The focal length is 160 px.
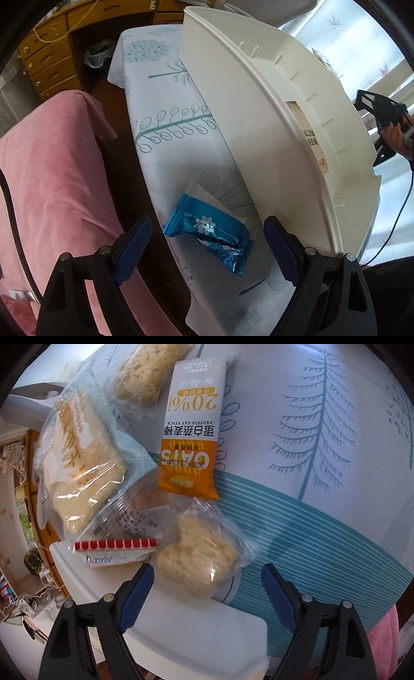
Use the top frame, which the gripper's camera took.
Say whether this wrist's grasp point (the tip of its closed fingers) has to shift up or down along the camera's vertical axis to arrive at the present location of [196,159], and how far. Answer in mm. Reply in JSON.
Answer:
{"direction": "up", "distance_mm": 50}

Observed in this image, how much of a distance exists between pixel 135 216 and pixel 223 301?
2.232ft

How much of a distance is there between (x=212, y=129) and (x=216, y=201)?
0.251 feet

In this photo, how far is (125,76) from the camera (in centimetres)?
16.8

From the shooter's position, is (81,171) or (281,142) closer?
(281,142)

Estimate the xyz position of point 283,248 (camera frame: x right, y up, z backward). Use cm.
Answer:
(4.5, -4.2, -7.7)

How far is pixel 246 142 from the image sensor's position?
0.127m

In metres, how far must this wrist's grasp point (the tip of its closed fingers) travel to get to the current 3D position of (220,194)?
0.027

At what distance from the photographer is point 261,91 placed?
8.7cm

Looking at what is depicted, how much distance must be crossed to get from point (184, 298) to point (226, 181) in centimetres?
80.2

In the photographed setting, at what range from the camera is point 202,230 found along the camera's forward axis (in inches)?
4.45

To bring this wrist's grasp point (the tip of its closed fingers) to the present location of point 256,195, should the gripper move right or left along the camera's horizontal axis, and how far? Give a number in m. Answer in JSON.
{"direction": "right", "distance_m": 0.046}

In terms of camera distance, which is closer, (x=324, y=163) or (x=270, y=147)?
(x=270, y=147)

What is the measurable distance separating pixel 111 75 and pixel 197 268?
0.476m

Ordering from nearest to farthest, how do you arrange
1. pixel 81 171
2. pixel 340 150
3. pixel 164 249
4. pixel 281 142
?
1. pixel 281 142
2. pixel 340 150
3. pixel 81 171
4. pixel 164 249

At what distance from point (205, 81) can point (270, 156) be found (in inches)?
4.28

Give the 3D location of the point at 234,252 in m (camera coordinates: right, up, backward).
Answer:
(0.022, -0.061, -0.116)

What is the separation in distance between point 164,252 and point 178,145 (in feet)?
2.287

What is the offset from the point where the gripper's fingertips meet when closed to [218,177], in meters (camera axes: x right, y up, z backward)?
(0.012, 0.033, -0.021)

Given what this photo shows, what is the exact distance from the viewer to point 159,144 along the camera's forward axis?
147 millimetres

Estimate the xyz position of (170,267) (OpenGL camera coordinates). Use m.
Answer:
(-0.177, -0.449, -0.677)

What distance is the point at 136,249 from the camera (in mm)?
81

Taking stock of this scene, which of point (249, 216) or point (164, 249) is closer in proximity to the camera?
point (249, 216)

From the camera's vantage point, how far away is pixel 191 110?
0.168 metres

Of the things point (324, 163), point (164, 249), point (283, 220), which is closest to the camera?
point (283, 220)

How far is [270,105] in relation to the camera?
0.085m

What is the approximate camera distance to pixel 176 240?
0.417 feet
